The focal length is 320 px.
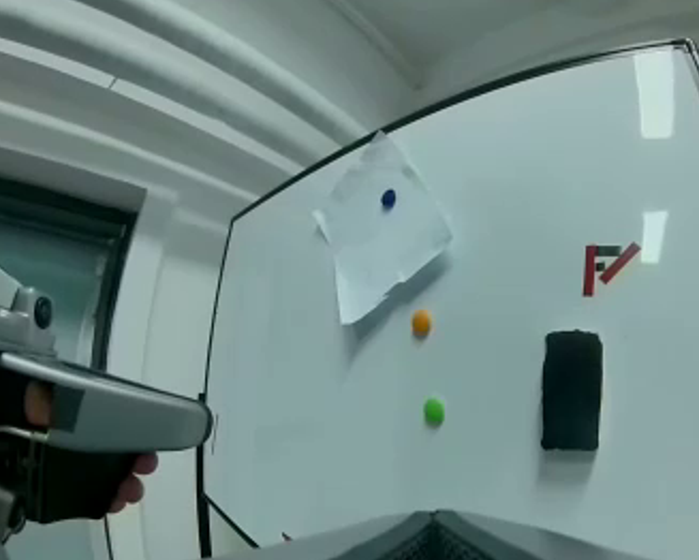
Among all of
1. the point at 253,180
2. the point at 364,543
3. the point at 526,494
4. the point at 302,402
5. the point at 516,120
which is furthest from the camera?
the point at 253,180

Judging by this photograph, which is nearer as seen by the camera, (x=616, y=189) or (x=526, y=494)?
(x=526, y=494)

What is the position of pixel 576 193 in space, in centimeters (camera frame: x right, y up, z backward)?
(25.0, 11.1, -31.3)

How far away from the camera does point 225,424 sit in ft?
2.690

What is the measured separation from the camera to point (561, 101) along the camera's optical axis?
14.19 inches

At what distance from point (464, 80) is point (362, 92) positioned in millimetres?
625

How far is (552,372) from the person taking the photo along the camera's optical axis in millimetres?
252

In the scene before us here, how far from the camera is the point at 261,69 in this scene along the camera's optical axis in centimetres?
88.4

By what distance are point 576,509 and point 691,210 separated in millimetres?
331

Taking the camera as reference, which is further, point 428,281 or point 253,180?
point 253,180

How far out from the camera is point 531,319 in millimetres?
312

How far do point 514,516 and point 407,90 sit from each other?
7.771 ft

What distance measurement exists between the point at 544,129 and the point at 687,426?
390 millimetres

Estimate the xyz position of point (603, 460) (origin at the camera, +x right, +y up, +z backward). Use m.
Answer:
(0.234, -0.164, -0.209)

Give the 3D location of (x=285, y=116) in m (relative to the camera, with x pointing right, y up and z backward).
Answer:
(-0.240, 0.580, -1.157)

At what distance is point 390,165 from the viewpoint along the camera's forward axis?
1.856 feet

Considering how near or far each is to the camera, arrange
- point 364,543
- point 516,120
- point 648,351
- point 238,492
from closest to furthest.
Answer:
point 364,543 → point 648,351 → point 516,120 → point 238,492

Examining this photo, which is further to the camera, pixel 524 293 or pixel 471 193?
pixel 471 193

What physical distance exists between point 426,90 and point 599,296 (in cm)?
218.9

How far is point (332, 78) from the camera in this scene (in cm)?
167.3

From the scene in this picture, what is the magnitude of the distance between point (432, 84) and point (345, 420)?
2211 mm

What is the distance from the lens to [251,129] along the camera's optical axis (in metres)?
1.112

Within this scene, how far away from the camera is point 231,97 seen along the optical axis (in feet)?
3.353
